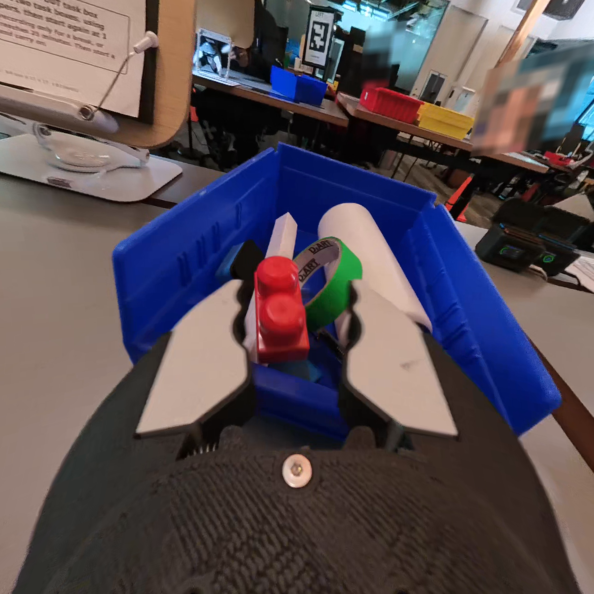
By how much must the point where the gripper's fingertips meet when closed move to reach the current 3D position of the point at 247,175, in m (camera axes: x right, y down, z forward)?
(-0.047, -0.105, 0.088)

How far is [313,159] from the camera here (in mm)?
317

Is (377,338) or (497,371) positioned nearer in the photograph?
(377,338)

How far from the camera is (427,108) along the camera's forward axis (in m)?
1.312

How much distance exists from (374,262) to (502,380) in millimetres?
120

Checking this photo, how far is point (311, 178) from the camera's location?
1.078 ft

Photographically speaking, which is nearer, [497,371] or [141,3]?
[497,371]

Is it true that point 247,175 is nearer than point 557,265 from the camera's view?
Yes

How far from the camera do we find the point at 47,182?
0.303m

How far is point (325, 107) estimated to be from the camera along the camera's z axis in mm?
1451

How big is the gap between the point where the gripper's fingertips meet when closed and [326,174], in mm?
238

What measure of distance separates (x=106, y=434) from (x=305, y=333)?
0.303 feet

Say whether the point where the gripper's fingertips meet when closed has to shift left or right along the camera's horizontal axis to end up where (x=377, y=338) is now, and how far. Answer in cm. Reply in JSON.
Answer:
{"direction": "right", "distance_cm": 2.8}

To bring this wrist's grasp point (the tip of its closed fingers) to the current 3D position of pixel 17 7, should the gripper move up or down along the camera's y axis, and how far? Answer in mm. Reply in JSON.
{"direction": "up", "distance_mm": 233}

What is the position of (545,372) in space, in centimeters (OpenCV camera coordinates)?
(12.1, 3.7, 12.2)

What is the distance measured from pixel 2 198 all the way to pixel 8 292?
6.36 inches

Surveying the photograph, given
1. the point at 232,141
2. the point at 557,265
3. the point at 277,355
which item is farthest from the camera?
the point at 232,141

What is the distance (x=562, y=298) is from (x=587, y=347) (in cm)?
11.8

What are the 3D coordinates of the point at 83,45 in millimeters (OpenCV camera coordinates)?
(-188, -222, 219)

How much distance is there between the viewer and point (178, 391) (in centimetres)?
6.9

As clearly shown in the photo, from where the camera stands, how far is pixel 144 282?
0.438 feet

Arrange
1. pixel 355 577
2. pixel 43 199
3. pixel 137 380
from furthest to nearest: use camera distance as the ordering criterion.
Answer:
pixel 43 199 > pixel 137 380 > pixel 355 577

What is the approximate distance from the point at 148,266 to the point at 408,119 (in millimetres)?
1701

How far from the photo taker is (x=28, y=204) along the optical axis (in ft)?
0.902

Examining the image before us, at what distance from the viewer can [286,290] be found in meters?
0.136

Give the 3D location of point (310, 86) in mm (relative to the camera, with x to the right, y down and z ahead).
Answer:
(74, -1131, 1341)

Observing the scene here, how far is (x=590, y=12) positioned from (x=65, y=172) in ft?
26.335
